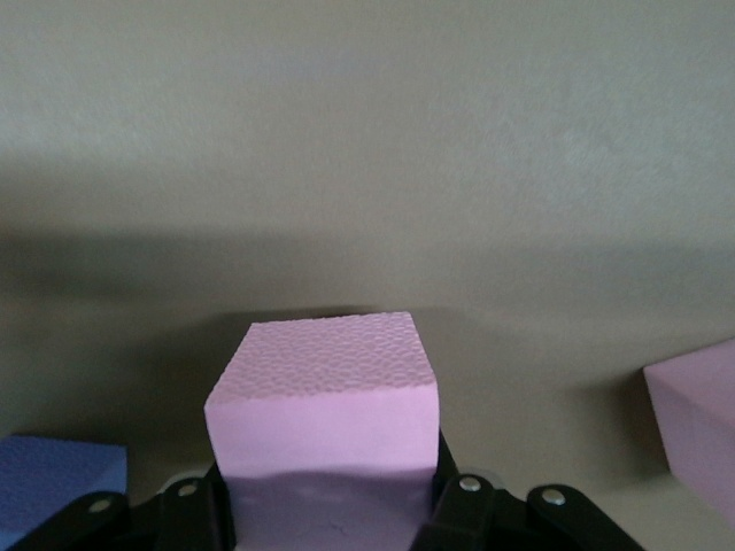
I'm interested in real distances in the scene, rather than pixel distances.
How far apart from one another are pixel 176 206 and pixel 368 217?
0.085m

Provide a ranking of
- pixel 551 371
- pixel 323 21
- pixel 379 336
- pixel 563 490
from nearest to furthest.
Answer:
1. pixel 563 490
2. pixel 379 336
3. pixel 323 21
4. pixel 551 371

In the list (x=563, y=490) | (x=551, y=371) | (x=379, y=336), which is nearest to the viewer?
(x=563, y=490)

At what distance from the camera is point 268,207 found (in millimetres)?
194

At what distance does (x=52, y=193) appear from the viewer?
19.5cm

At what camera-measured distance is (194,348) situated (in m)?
0.206

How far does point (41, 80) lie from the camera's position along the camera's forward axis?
0.611 feet

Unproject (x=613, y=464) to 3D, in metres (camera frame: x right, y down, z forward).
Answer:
(0.118, 0.091, 0.213)

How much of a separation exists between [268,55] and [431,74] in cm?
6.8

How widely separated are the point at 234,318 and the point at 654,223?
0.629 ft

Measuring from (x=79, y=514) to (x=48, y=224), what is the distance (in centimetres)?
14.7

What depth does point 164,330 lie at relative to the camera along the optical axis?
205mm

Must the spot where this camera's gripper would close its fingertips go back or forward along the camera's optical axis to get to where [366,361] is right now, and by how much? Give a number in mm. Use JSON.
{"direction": "back", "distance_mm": 41}

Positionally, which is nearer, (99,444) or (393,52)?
(393,52)

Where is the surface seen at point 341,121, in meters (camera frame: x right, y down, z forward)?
(-0.012, -0.066, 0.188)

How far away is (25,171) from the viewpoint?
0.193 m

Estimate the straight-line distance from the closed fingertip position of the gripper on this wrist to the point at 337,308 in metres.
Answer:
0.060

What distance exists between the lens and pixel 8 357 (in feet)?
0.684

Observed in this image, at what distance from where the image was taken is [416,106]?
186 millimetres

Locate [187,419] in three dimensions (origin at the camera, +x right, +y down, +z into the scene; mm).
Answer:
(-88, 68, 212)

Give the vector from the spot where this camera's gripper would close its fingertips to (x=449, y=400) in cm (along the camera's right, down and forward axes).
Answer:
(4.8, -0.2, 4.5)

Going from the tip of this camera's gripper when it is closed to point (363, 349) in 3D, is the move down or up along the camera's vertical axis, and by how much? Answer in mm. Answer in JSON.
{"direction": "up", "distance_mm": 39}

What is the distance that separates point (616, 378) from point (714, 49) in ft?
0.476

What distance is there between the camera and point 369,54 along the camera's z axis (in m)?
0.183

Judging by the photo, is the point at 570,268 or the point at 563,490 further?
the point at 570,268

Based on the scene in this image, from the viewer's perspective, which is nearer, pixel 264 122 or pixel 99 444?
pixel 264 122

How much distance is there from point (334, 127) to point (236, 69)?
47mm
